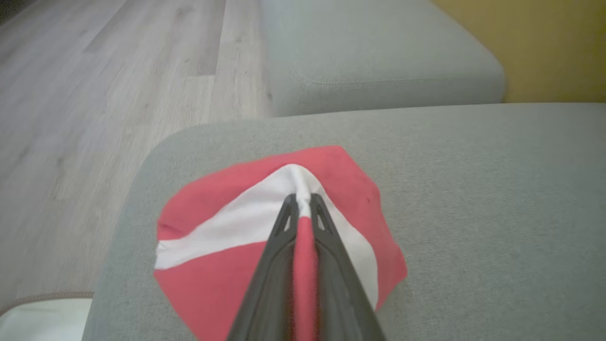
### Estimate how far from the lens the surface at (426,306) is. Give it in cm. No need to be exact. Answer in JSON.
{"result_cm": 21}

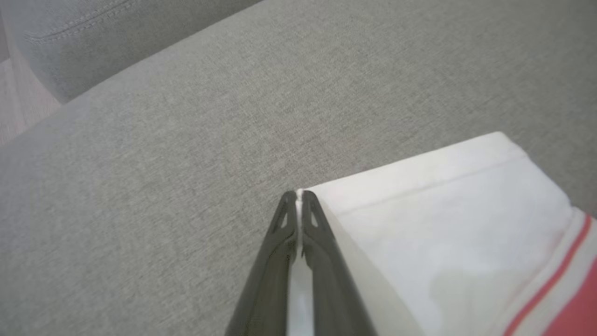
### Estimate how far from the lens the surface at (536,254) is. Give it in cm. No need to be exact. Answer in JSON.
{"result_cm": 9}

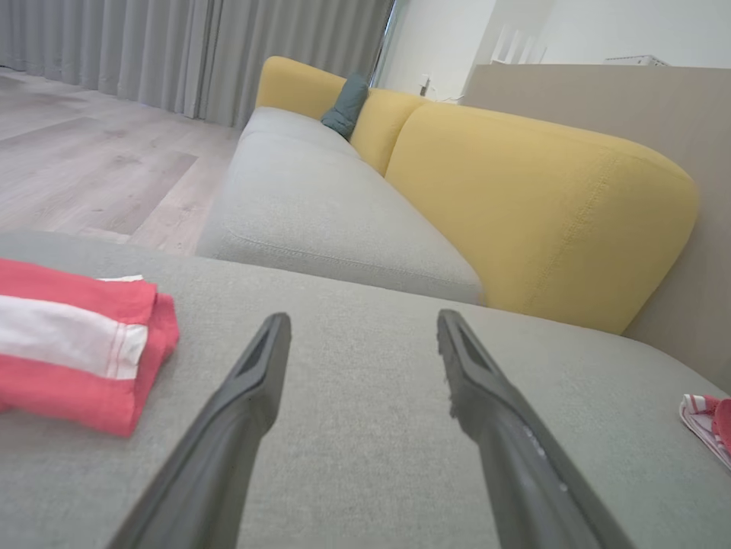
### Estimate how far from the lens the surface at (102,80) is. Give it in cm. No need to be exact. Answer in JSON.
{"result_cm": 308}

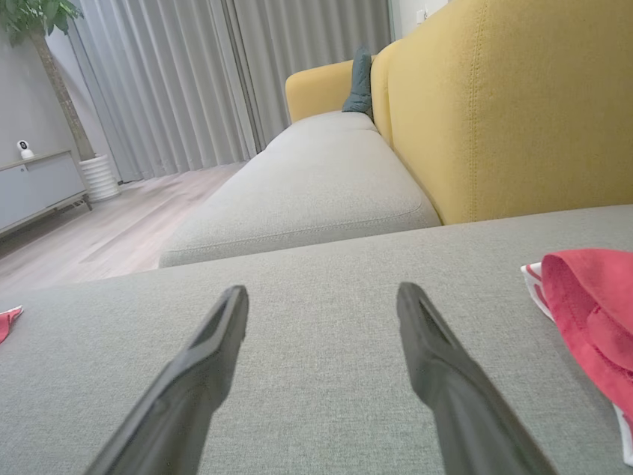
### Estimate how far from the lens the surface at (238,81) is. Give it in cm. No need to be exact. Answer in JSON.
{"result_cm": 371}

